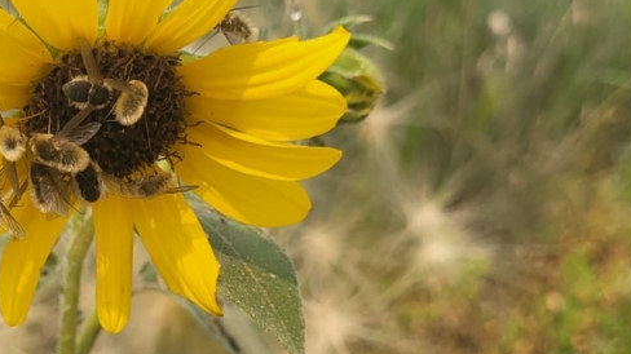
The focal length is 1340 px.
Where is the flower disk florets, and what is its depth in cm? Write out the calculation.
Pixel: (114, 133)
Edges: (32, 93), (185, 120)
Apparent size = √((185 - 32)² + (120 - 93)²) = 155 px
True size ≈ 2.6 cm
Depth = focal length × true size / apparent size = 1340 × 2.6 / 155 = 22.5 cm
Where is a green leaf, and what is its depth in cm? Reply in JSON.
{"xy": [257, 281], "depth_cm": 22.4}
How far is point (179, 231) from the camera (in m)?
0.226
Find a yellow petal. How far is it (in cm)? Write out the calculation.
Pixel: (263, 67)
Edges: (184, 83), (344, 48)
Apparent size = √((344 - 184)² + (83 - 48)²) = 164 px
True size ≈ 2.6 cm
Depth = focal length × true size / apparent size = 1340 × 2.6 / 164 = 21.2 cm
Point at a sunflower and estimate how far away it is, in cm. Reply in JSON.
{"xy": [128, 118], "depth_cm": 21.3}
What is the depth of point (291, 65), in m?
0.212
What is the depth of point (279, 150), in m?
0.217
